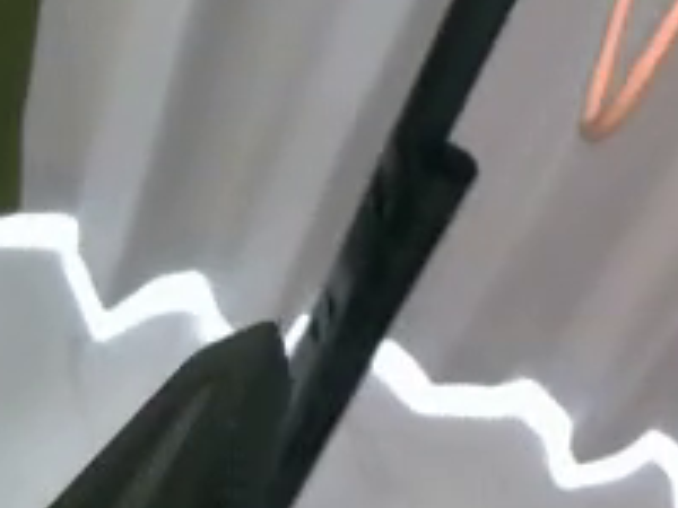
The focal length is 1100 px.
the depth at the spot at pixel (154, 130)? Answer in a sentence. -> The camera sees the spot at pixel (154, 130) at a depth of 124 centimeters.
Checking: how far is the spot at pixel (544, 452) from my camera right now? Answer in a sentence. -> The range from the camera to the spot at pixel (544, 452) is 144 centimeters.
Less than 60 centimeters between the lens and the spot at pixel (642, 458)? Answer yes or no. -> no
